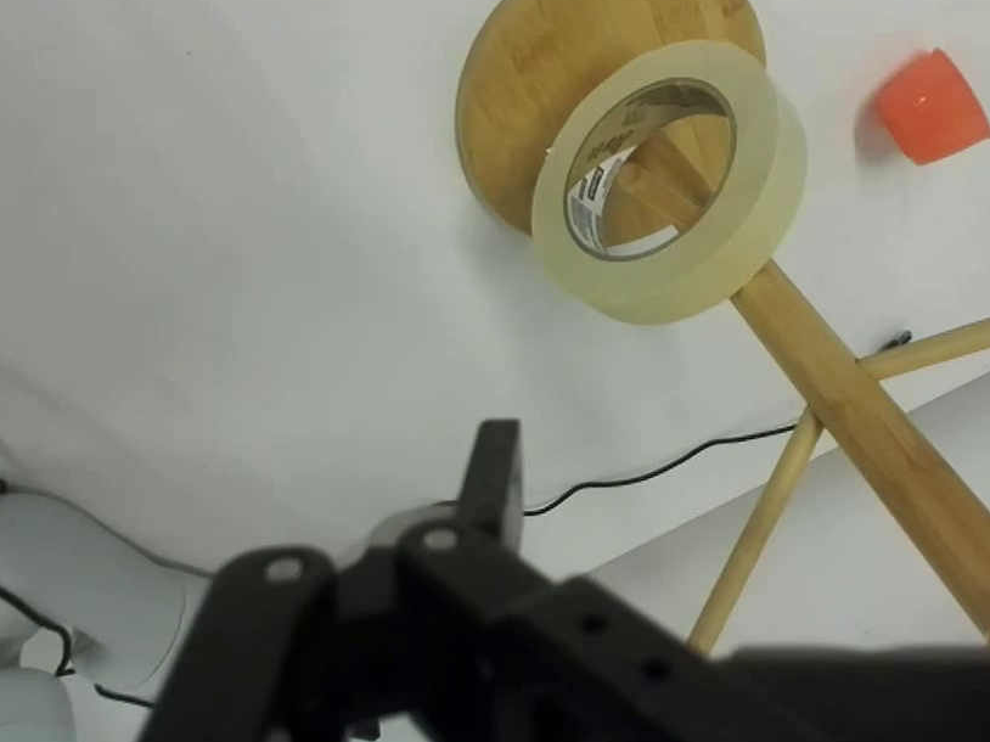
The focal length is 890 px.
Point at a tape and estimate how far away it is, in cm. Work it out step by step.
Location: (661, 279)
Edge pixels: (599, 309), (746, 54)
Apparent size = √((746 - 599)² + (309 - 54)²) = 294 px
Physical size ≈ 11.2 cm
Depth = focal length · physical size / apparent size = 890 · 11.2 / 294 = 33.9 cm
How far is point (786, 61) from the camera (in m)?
0.473
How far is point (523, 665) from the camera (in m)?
0.091
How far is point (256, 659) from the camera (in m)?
0.093
